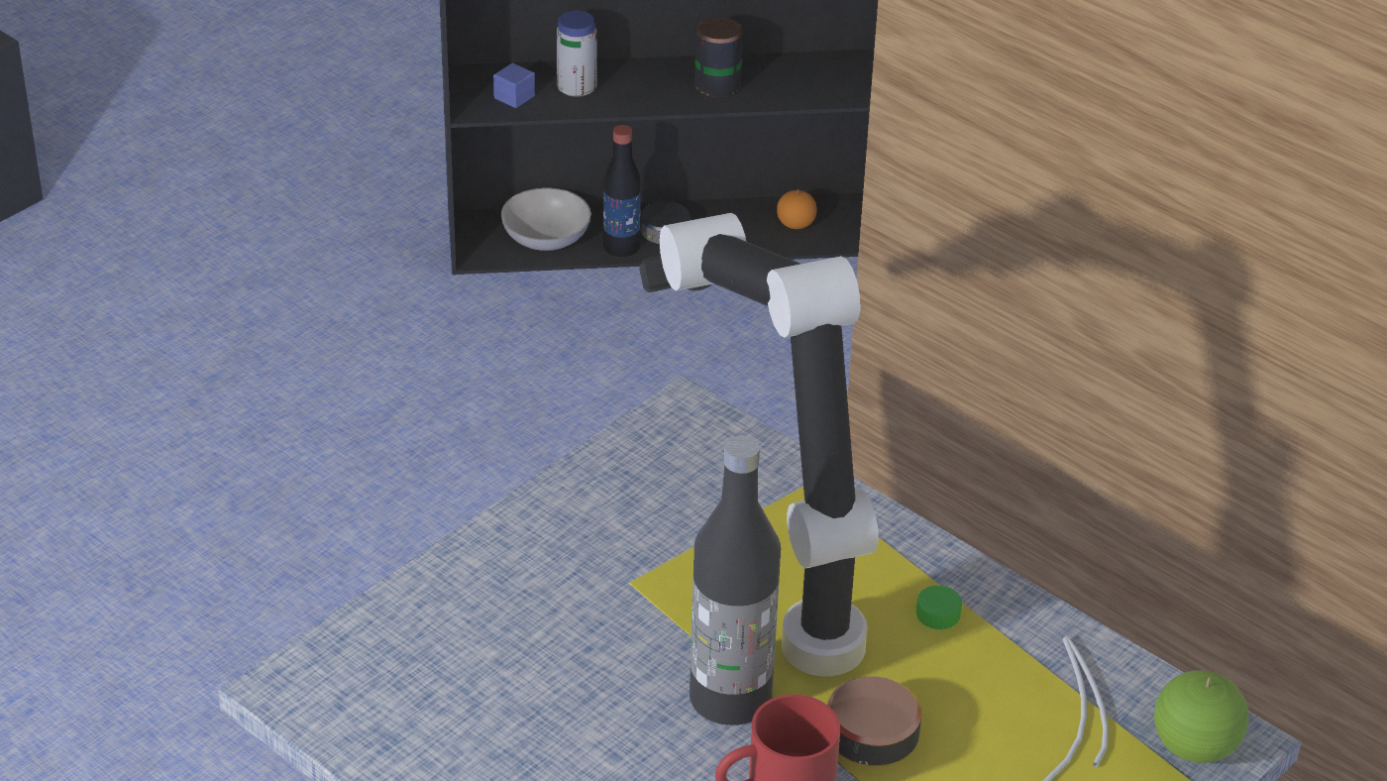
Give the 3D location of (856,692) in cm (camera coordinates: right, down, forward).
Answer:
(14.7, 27.2, 247.9)

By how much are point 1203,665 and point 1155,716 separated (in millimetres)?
558

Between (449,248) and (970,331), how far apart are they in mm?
1705

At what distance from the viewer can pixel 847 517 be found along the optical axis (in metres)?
2.446

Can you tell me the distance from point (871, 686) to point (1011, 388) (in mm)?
613

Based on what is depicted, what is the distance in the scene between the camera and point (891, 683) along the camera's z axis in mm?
2489

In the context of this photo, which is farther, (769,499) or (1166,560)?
(1166,560)

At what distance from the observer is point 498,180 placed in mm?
4588

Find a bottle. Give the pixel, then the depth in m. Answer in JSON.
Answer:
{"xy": [734, 597], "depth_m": 2.389}

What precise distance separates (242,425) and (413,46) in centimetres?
108.9

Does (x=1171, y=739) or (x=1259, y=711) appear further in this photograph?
(x=1259, y=711)

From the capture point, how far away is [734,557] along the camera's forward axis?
2369 millimetres

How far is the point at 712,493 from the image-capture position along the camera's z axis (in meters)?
2.737

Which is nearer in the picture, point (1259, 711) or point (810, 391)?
point (810, 391)

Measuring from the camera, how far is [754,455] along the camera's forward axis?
232.1cm

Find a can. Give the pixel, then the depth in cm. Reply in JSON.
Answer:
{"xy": [876, 720], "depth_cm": 245.3}

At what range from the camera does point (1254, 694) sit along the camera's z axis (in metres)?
2.966

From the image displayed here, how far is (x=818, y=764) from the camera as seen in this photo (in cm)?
237.4

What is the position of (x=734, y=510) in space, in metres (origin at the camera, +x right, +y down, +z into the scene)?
(0.035, 0.103, 2.356)
